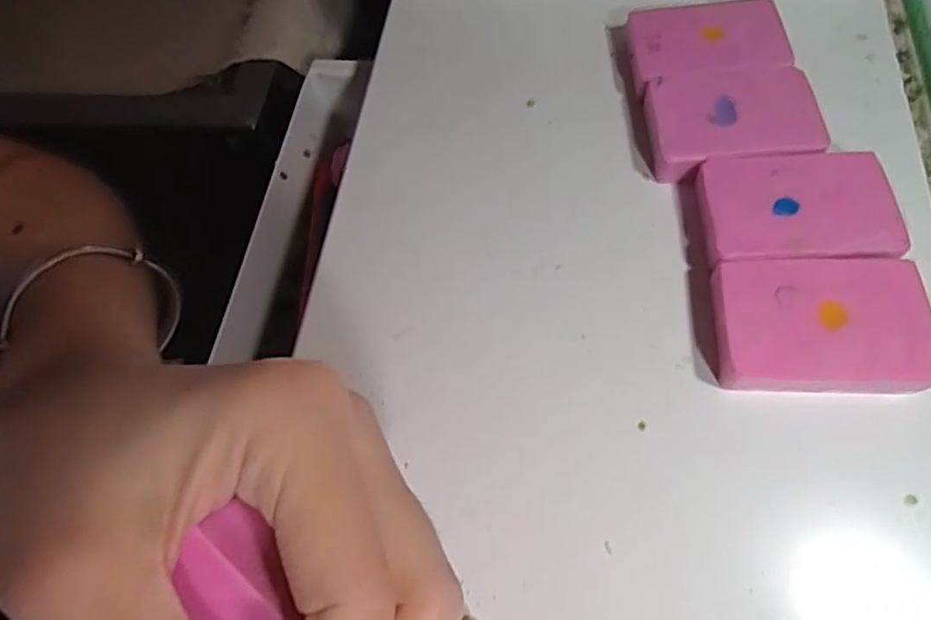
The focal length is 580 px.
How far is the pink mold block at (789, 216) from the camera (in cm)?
22.9
